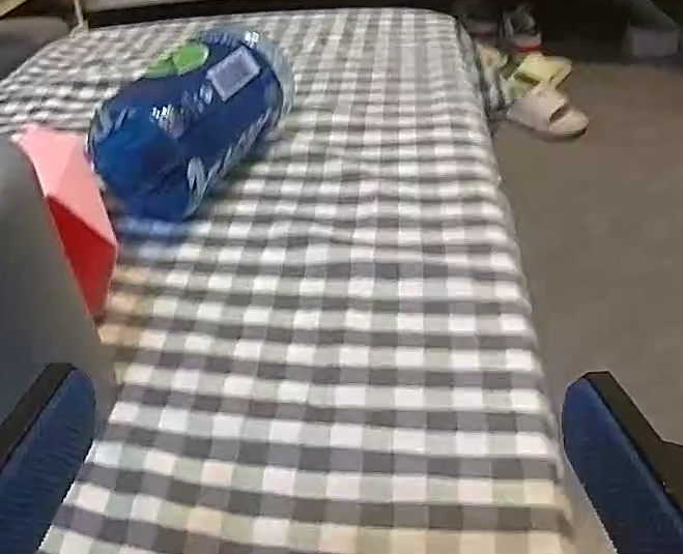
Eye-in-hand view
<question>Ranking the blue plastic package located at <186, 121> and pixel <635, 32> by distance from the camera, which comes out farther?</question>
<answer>pixel <635, 32></answer>
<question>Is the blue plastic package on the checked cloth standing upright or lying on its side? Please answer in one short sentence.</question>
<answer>The blue plastic package is lying on its side.</answer>
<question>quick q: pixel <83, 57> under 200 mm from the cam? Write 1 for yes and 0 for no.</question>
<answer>0</answer>
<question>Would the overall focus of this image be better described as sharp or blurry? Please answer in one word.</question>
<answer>Blurry</answer>
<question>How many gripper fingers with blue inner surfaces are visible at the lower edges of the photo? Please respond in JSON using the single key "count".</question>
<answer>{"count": 2}</answer>
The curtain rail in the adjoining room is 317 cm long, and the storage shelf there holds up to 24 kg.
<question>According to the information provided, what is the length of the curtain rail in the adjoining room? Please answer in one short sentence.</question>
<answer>The curtain rail is 317 cm long.</answer>
